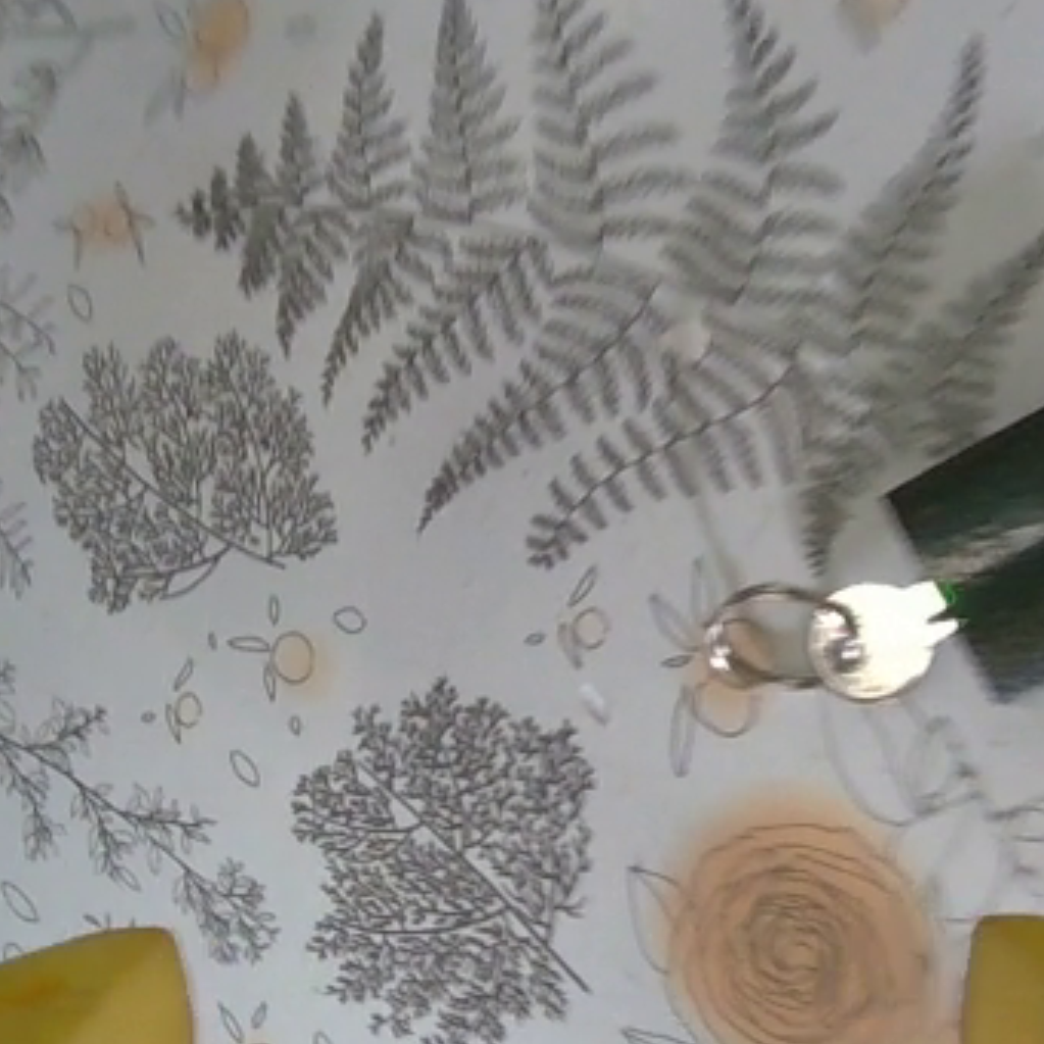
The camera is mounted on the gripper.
Prompt: Estimate the offset from the camera to the small key in mm, expressed along x right, y down, z forward.
Response: (45, 15, 170)

